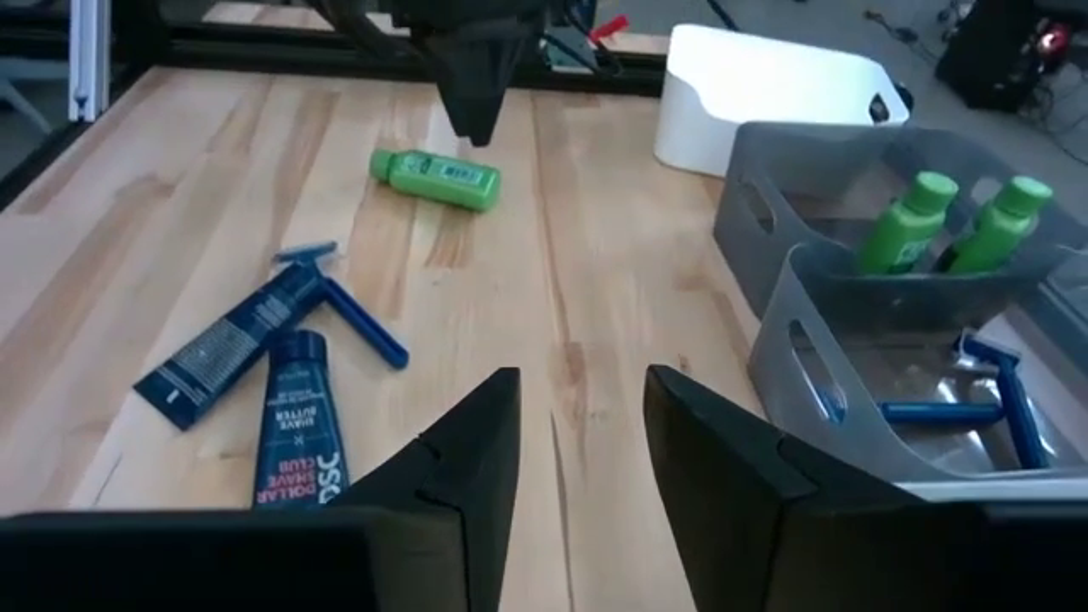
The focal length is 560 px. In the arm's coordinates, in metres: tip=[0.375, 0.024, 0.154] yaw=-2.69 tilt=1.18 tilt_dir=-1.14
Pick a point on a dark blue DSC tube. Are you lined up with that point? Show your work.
Dark blue DSC tube: at (300, 453)
Spot straight below the gripper: below the picture
Gap right in the picture ~ -0.118 m
Gap up in the picture ~ 0.074 m
Picture right, in the arm's axes = (cos(yaw), sin(yaw)) = (cos(-2.69), sin(-2.69)) = (-0.900, -0.436)
Picture up, in the arm's axes = (-sin(yaw), cos(yaw)) = (0.436, -0.900)
Move = gap right * picture right + gap up * picture up = -0.118 * (-0.900, -0.436) + 0.074 * (0.436, -0.900) = (0.138, -0.015) m
Goal = tip + move = (0.375, 0.024) + (0.138, -0.015) = (0.513, 0.009) m
Length of the move = sqrt(0.138**2 + (-0.015)**2) = 0.139 m
Lined up (within 0.02 m)? 0.139 >= 0.02, so no
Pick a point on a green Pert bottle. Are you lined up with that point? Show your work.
Green Pert bottle: at (980, 252)
Spot straight below the gripper: below the picture
Gap right in the picture ~ 0.273 m
Gap up in the picture ~ 0.208 m
Picture right, in the arm's axes = (cos(yaw), sin(yaw)) = (cos(-2.69), sin(-2.69)) = (-0.900, -0.436)
Picture up, in the arm's axes = (-sin(yaw), cos(yaw)) = (0.436, -0.900)
Move = gap right * picture right + gap up * picture up = 0.273 * (-0.900, -0.436) + 0.208 * (0.436, -0.900) = (-0.155, -0.306) m
Goal = tip + move = (0.375, 0.024) + (-0.155, -0.306) = (0.220, -0.282) m
Length of the move = sqrt((-0.155)**2 + (-0.306)**2) = 0.343 m
Lined up (within 0.02 m)? 0.343 >= 0.02, so no
